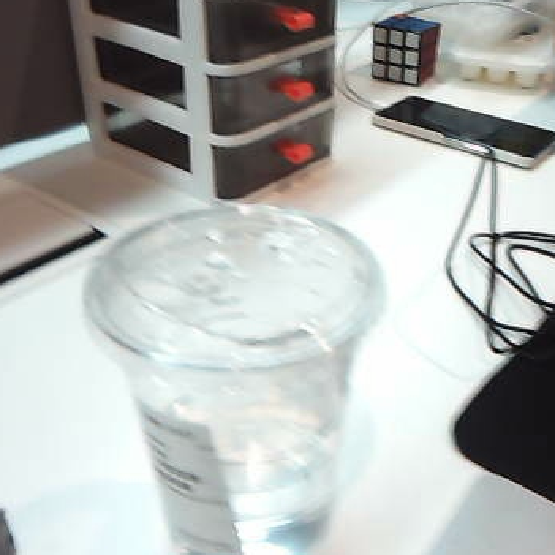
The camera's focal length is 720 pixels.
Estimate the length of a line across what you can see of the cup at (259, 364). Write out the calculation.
Physical size ≈ 13.6 cm
Opposite edges: (200, 208), (322, 532)
Apparent size = √((322 − 200)² + (532 − 208)²) = 346 px
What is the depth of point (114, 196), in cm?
52.6
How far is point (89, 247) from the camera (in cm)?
46.5
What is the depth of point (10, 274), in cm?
43.5
